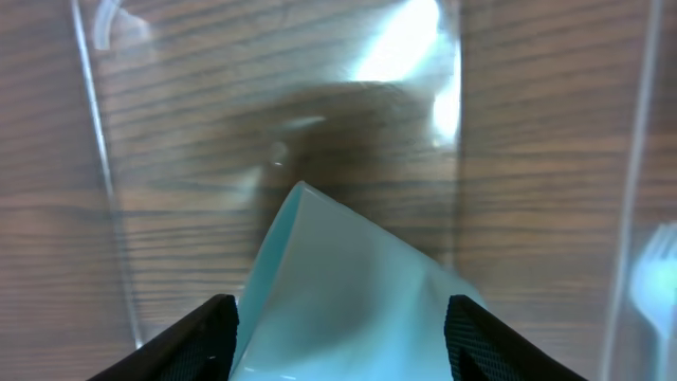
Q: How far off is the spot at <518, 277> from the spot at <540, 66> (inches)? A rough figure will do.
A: Estimated: 4 inches.
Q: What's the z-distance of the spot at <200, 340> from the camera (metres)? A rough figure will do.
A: The depth is 0.07 metres.
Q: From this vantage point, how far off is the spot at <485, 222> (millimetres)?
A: 160 millimetres.
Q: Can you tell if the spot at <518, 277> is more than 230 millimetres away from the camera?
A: No
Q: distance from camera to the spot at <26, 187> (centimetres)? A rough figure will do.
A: About 16 centimetres from the camera.
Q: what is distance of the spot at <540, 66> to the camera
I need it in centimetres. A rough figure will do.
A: Around 14 centimetres.
